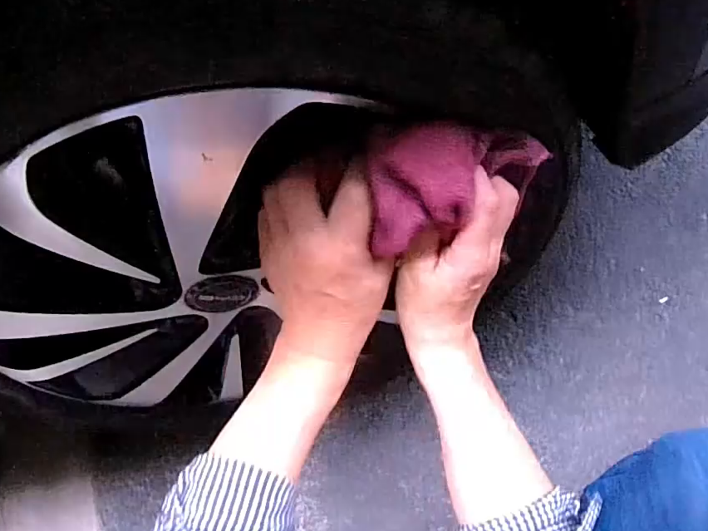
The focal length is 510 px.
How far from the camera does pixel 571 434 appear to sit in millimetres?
631

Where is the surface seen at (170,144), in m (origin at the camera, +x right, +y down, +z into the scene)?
(-0.100, -0.063, 0.257)

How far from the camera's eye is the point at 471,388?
1.092ft

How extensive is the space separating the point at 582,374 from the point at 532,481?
394mm

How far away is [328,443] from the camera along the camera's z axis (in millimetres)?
724

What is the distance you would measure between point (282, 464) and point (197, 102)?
0.722ft

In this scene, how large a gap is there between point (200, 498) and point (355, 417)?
1.507 ft

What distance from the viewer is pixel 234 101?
9.86 inches

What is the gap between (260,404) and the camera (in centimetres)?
32.6

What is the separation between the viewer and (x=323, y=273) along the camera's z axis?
0.299 metres

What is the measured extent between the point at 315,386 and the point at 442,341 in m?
0.088

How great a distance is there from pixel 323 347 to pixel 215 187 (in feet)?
0.390

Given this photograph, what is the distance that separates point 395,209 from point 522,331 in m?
0.496

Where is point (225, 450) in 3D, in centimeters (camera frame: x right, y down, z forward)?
(-8.2, 11.9, 30.5)

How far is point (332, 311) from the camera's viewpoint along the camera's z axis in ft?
1.021

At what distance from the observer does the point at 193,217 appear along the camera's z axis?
0.325 metres

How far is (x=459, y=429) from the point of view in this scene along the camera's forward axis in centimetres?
33.4

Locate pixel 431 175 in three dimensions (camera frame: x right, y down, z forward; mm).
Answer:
(42, -49, 274)
